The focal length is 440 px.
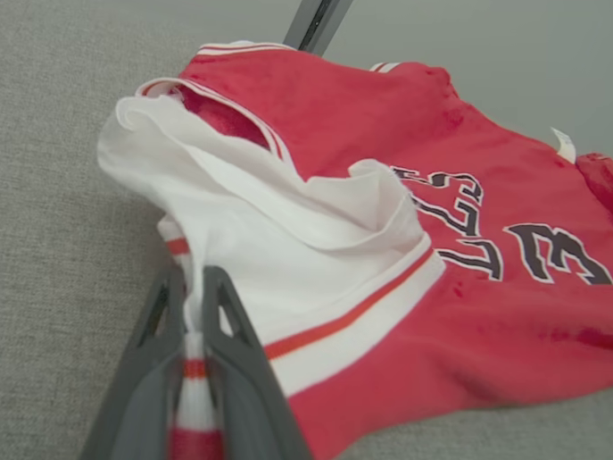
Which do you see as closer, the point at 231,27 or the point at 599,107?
the point at 231,27

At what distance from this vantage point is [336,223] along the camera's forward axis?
16.0 centimetres

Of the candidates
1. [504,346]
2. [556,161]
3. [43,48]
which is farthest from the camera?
[556,161]

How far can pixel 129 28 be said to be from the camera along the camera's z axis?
0.956 ft

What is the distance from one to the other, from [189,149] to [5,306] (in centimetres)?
7.9

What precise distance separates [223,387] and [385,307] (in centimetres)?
10.1

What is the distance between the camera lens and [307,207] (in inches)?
6.13

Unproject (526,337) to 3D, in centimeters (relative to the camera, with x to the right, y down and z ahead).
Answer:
(9.5, 4.8, 21.4)

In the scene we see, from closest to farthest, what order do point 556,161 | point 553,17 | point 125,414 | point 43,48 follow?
point 125,414, point 43,48, point 556,161, point 553,17

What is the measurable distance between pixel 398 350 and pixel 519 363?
0.068 metres

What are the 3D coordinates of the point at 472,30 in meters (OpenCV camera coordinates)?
(0.253, -0.311, 0.760)

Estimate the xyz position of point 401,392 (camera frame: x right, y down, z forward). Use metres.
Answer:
(0.032, 0.057, 0.161)

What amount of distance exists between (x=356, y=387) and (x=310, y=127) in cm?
14.7

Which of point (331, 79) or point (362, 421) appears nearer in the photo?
point (362, 421)

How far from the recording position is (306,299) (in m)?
0.137

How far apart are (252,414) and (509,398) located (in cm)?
16.6

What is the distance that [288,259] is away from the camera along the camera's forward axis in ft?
0.442

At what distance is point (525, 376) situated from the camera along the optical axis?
0.659ft

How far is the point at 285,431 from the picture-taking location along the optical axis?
63 millimetres

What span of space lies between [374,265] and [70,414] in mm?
112

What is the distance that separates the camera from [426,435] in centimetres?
17.3

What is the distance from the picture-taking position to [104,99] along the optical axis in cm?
21.5

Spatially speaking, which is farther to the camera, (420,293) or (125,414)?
(420,293)
